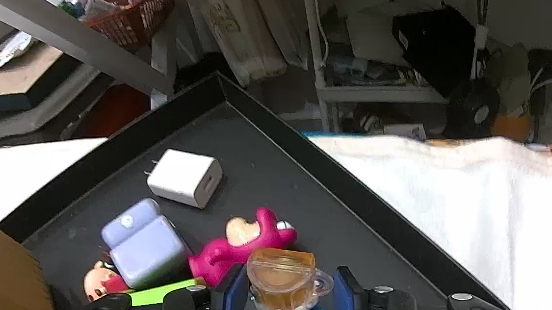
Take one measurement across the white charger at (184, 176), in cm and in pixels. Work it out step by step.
True size ≈ 3.9 cm
Opposite edges: (177, 202), (192, 153)
Size in the image = √((192 - 177)² + (202 - 153)²) = 51 px
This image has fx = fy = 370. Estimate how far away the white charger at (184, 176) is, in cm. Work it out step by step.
Depth = focal length × true size / size in the image = 370 × 3.9 / 51 = 28.3 cm
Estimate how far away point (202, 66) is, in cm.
76.4
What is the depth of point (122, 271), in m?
0.195
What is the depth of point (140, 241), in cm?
20.4
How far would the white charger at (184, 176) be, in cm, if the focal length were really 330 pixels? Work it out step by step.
Depth = focal length × true size / size in the image = 330 × 3.9 / 51 = 25.2 cm
